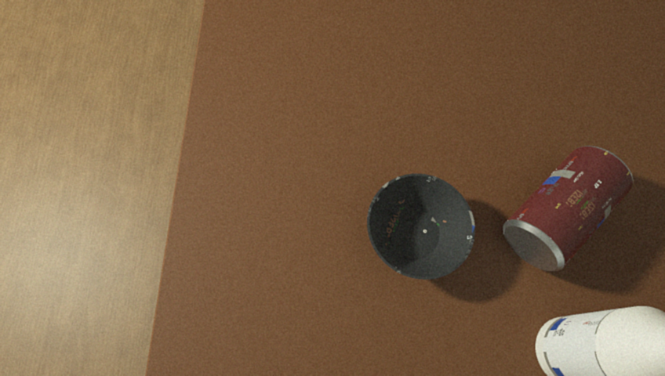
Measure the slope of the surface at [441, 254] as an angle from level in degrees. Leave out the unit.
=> 55
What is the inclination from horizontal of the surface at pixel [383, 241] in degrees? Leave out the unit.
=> 55
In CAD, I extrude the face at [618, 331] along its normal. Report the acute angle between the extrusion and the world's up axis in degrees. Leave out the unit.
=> 60
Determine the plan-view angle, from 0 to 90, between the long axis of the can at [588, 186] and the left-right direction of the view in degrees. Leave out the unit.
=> 44
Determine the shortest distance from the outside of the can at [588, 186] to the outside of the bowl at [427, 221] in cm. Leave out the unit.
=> 3.4
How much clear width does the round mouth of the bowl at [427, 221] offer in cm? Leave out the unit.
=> 9.9
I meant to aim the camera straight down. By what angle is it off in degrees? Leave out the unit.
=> 19
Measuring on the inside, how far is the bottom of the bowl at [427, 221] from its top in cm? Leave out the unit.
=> 3.4
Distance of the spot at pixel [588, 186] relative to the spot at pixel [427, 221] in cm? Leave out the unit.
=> 15.3
